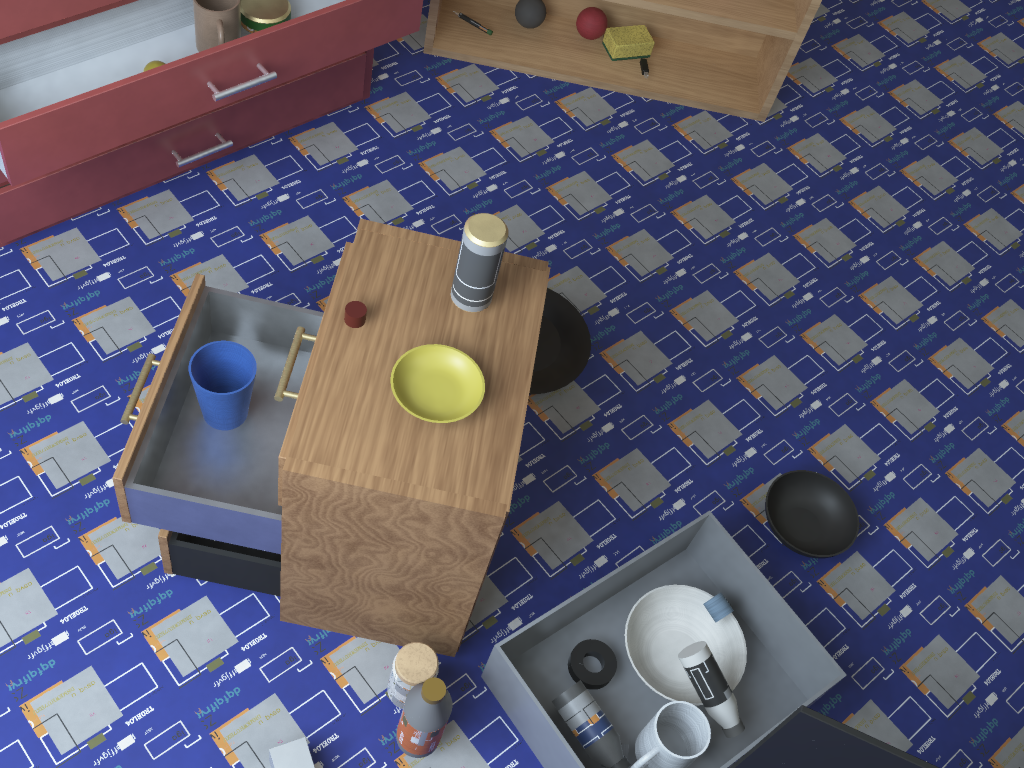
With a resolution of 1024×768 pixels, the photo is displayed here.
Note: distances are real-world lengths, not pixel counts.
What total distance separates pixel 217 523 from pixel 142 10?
85.0 centimetres

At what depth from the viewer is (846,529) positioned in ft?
6.052

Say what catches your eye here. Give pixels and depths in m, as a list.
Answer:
- can [479,262]: 1.356 m
- cylinder [355,314]: 1.381 m

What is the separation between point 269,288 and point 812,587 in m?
1.024

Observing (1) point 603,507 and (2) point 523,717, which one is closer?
(2) point 523,717

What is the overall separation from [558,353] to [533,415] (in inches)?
5.42

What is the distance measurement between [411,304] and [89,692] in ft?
2.228

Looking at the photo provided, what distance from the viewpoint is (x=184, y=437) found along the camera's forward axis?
1578 mm

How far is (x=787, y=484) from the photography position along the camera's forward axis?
1874 mm

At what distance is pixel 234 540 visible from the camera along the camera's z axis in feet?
4.909

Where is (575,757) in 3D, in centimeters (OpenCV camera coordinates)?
(8.2, 48.0, 146.2)

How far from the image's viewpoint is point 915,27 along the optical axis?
270.7cm

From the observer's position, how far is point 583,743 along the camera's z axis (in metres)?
1.538

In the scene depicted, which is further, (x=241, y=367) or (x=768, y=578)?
(x=768, y=578)

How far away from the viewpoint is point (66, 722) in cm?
149.3

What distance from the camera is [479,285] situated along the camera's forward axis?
1392mm

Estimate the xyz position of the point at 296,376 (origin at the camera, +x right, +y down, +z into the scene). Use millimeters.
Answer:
(-316, -11, 1666)
